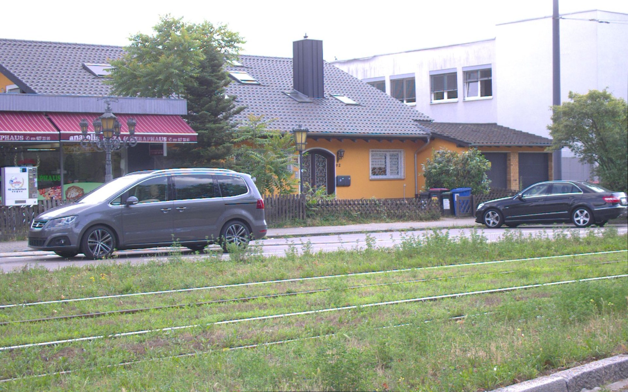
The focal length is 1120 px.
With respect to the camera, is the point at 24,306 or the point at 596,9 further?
the point at 596,9

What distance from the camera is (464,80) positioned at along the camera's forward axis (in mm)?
60586

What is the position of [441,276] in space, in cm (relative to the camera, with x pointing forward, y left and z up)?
(1539, -177, -115)

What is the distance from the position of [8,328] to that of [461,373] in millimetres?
5209

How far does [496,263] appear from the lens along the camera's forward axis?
59.7 feet

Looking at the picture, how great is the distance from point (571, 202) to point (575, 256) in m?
15.0

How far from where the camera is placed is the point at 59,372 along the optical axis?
8.11 meters

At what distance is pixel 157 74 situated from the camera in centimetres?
3767

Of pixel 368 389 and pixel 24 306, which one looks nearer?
pixel 368 389

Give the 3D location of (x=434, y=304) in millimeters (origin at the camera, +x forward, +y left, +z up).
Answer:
(12719, -1395, -1273)

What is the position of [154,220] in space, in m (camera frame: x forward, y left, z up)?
(21.58, 3.02, -0.55)

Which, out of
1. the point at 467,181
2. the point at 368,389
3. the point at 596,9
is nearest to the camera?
the point at 368,389

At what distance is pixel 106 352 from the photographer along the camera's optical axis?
902 centimetres

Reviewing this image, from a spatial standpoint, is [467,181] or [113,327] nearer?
[113,327]

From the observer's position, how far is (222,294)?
14.1 metres

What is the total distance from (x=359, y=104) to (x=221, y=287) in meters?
35.6

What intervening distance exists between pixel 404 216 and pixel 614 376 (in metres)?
31.0

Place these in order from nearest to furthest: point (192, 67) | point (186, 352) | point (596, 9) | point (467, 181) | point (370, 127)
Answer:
1. point (186, 352)
2. point (192, 67)
3. point (467, 181)
4. point (370, 127)
5. point (596, 9)

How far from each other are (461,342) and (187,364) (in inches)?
91.2

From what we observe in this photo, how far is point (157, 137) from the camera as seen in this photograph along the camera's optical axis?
116 ft

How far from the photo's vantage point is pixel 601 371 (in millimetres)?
7644

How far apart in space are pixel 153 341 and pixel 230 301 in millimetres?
3445

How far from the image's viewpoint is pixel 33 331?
428 inches
